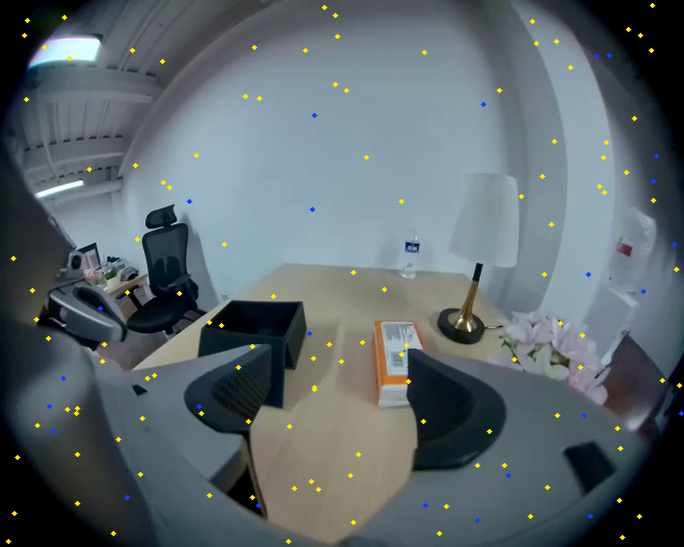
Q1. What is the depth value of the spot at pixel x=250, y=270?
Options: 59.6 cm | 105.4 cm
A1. 105.4 cm

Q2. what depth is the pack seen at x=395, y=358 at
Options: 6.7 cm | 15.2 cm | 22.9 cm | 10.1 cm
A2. 22.9 cm

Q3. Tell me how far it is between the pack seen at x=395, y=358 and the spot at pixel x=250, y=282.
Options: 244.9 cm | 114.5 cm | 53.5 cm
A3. 114.5 cm

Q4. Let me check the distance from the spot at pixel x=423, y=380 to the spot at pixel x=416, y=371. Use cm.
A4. 0.7 cm

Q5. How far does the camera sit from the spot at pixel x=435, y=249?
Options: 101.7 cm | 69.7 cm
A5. 69.7 cm

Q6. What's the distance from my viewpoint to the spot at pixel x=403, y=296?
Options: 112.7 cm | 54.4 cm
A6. 54.4 cm

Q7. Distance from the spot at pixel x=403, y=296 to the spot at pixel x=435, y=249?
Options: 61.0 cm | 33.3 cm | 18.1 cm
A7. 33.3 cm

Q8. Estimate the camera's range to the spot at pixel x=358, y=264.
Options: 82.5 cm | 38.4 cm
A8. 82.5 cm

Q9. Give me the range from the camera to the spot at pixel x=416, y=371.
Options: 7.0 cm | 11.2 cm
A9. 7.0 cm

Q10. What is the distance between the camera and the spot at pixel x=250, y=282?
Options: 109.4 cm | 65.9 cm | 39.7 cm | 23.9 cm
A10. 109.4 cm

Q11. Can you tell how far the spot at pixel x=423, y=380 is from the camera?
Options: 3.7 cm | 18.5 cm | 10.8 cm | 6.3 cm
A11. 6.3 cm

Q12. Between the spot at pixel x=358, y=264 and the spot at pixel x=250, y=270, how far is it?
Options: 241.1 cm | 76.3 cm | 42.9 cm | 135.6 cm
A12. 76.3 cm

